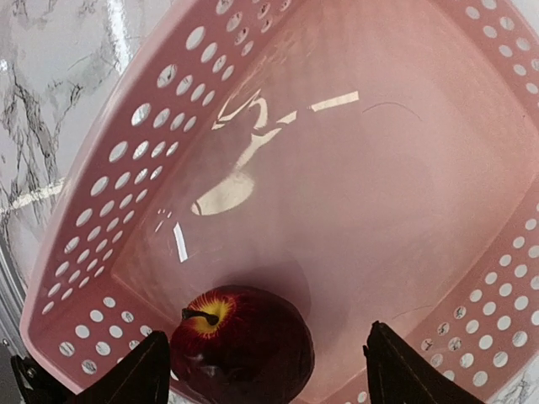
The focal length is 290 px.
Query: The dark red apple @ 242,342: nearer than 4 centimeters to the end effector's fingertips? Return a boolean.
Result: True
